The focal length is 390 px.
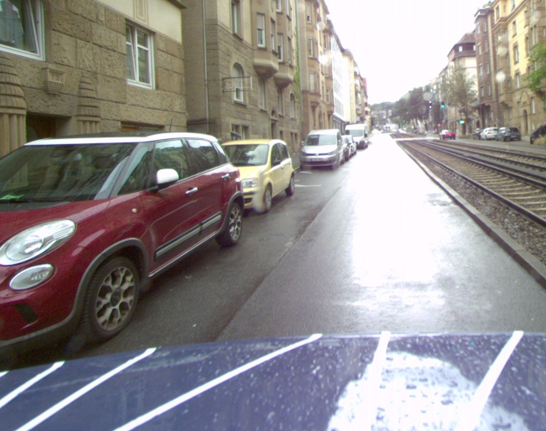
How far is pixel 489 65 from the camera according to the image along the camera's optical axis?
48955 mm

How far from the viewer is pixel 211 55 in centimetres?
1679

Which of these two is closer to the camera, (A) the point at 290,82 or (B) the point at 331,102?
(A) the point at 290,82

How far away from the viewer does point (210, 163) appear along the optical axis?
5.83 meters

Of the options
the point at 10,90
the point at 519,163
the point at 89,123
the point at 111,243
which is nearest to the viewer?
the point at 111,243

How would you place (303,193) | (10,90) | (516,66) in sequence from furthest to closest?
(516,66), (303,193), (10,90)

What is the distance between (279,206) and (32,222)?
6567mm

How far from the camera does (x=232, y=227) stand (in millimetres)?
6245

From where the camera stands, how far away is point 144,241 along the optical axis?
4152mm

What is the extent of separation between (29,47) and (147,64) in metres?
3.92

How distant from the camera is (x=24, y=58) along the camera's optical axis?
8.97 meters

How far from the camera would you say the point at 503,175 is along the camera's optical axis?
11515 mm

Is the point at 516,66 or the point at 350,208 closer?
the point at 350,208

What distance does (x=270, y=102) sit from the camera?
2350 cm

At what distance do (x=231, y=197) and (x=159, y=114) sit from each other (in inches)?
313

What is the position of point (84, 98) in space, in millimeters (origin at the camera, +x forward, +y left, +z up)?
(10017, 4044, 2714)

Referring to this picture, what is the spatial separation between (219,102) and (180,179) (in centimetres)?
1291

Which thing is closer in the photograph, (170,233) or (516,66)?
(170,233)

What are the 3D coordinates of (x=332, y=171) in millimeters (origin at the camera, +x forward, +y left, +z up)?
(17384, -2667, 1913)

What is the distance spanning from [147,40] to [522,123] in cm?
4153

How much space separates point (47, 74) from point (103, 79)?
5.74 ft

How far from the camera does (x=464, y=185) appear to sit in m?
10.5

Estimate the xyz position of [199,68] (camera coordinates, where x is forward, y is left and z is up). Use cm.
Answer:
(1705, 295, 616)
